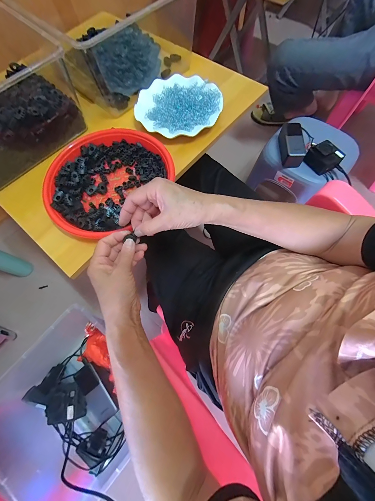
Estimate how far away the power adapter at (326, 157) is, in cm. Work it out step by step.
Endpoints: (333, 144), (312, 170)
True size ≈ 9.9 cm
Size in pixels = sqrt((333 - 312)^2 + (170 - 144)^2) = 33 px
Focal length ≈ 210 px
Depth = focal length * true size / size in pixels = 210 * 9.9 / 33 = 63.0 cm
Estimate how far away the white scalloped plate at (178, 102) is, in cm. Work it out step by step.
Endpoints: (134, 106), (223, 106)
True size ≈ 19.2 cm
Size in pixels = 223 - 134 = 89 px
Depth = focal length * true size / size in pixels = 210 * 19.2 / 89 = 45.3 cm
